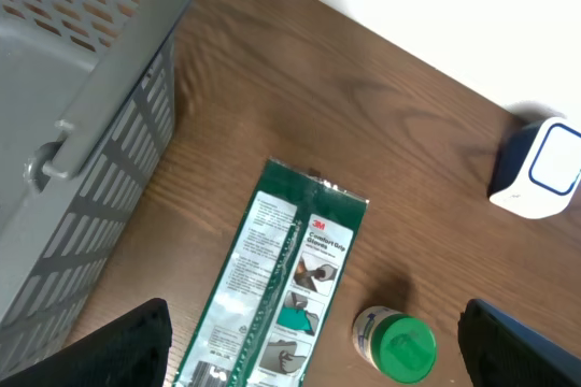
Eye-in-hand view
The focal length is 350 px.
I need to know whether the green packet seen at [260, 324] is less than 20 cm from the hand's fingertips.
A: No B: Yes
A
how far left right up down to get on the grey basket seen at [71, 112]
A: 9.5 cm to the right, 4.1 cm down B: 9.5 cm to the left, 4.1 cm up C: 9.5 cm to the left, 4.1 cm down D: 9.5 cm to the right, 4.1 cm up
B
Project the fingertip-to-small green-lidded jar seen at [394, 340] vector onto the approach axis: how long is it?
A: 18.5 cm B: 33.5 cm
A
Compute the x-y correction (end-effector frame, no approach) needed to point the gripper at the small green-lidded jar seen at [394, 340].
A: 8.2 cm to the right, 22.0 cm up B: 8.2 cm to the left, 22.0 cm down C: 8.2 cm to the left, 22.0 cm up D: 8.2 cm to the right, 22.0 cm down
D
Advance the TCP 3 cm along its approach direction: would it remain short of the grey basket seen at [71, 112]?
A: No B: Yes
B
